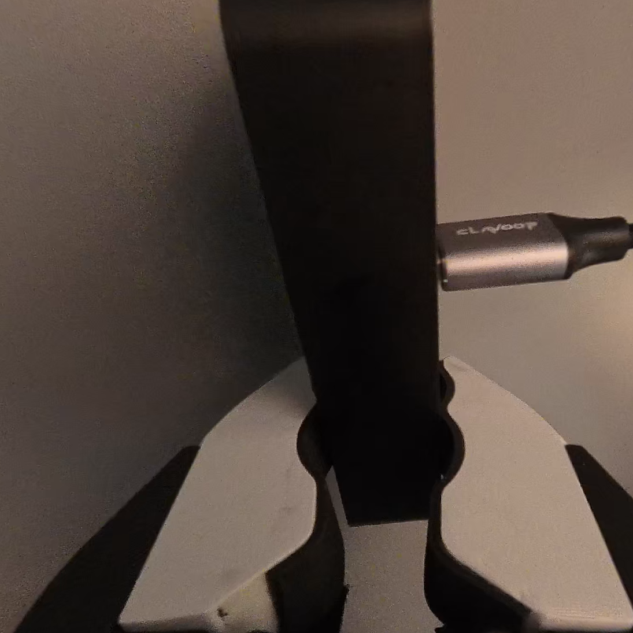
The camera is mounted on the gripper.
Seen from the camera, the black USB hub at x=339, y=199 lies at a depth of 70 mm.
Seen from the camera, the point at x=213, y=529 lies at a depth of 75 mm.
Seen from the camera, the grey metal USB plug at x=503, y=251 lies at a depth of 88 mm.
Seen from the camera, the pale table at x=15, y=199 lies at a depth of 109 mm.
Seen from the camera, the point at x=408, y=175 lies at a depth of 67 mm.
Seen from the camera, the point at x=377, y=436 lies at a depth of 95 mm.
